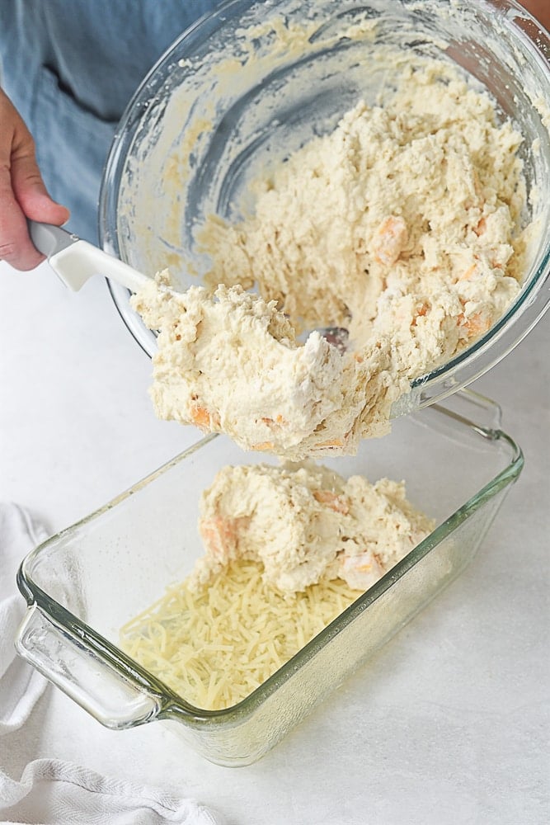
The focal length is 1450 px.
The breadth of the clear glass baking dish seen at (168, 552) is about 0.14 meters.
